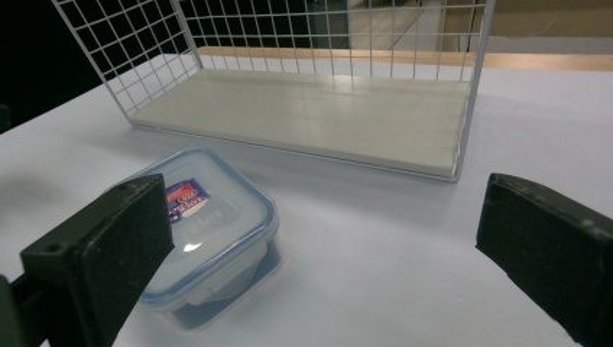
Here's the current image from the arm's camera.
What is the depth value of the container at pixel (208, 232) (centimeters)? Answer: about 18.2 centimeters
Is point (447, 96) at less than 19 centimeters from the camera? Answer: no
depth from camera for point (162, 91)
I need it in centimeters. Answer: about 48.7 centimeters
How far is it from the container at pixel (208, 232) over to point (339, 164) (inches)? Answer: about 5.6 inches
